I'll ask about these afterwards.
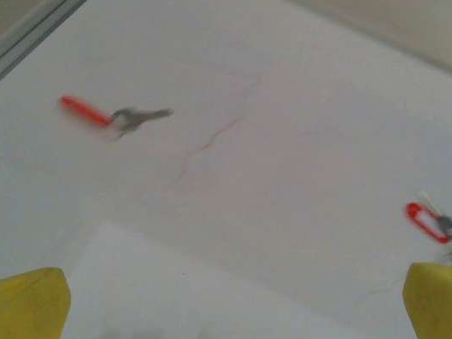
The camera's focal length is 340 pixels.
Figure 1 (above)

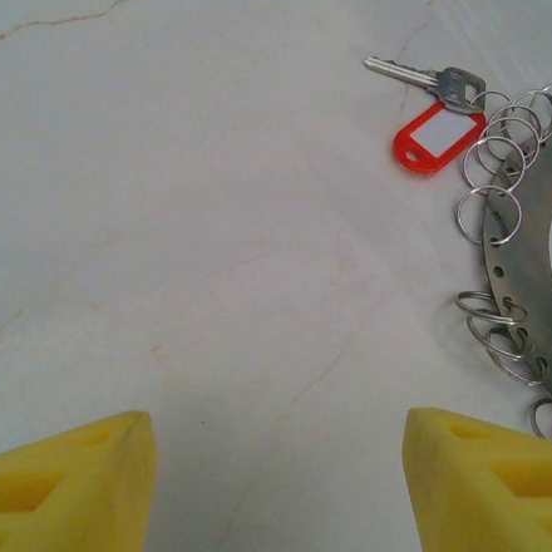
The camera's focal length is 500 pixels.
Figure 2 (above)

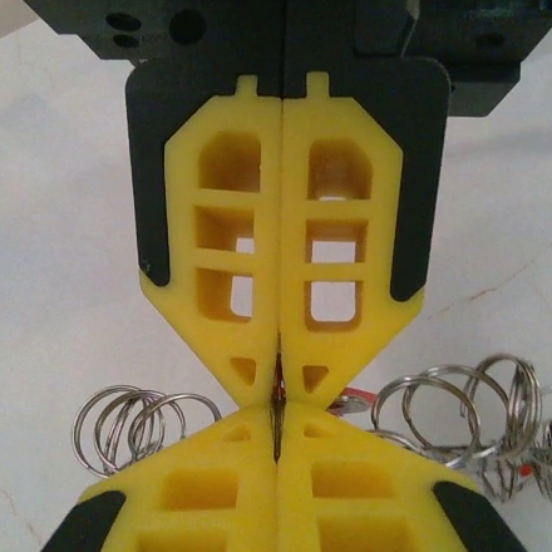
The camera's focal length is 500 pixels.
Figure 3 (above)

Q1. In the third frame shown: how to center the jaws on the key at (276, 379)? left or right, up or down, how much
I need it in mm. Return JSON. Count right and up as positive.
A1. {"right_mm": 0, "up_mm": 7}

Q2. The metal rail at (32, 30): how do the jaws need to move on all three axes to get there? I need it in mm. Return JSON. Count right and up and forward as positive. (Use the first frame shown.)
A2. {"right_mm": -200, "up_mm": 42, "forward_mm": 284}

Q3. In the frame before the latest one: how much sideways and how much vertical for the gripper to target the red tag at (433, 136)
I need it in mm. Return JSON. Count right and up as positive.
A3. {"right_mm": 63, "up_mm": 28}

